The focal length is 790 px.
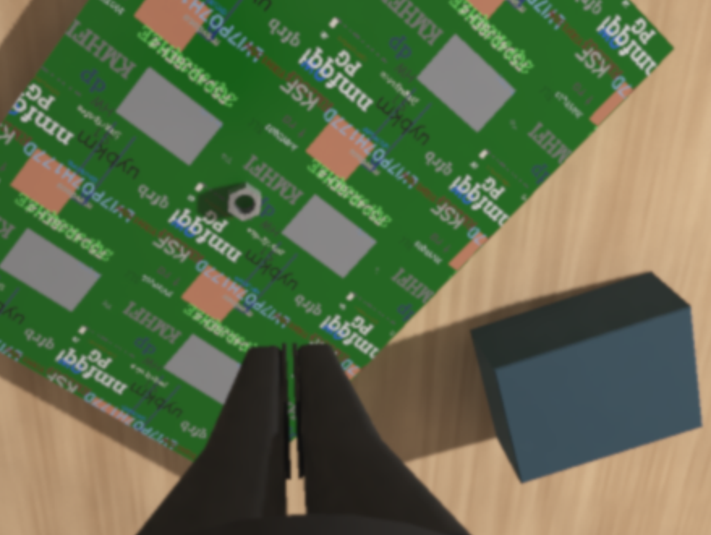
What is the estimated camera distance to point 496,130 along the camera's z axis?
253 mm

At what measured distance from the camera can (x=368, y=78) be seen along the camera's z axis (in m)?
0.24

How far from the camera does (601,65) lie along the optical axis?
0.25 metres

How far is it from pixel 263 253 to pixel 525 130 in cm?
9.2

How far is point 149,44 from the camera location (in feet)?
0.73

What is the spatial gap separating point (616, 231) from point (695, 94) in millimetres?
51

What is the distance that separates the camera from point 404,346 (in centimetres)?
29.4

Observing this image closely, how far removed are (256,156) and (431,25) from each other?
0.212 ft

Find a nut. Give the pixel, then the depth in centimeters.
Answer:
(250,209), 24.7 centimeters

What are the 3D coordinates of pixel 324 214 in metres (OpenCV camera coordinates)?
(-0.010, -0.017, 0.255)

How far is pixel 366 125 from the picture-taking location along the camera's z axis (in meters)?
0.24

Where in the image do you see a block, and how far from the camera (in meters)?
[590,375], 0.279 meters

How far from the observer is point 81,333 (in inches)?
10.19

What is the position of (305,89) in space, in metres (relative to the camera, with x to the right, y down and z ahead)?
(-0.015, -0.053, 0.237)

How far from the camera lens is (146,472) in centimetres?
30.0

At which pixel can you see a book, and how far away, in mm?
(292, 88), 236 mm
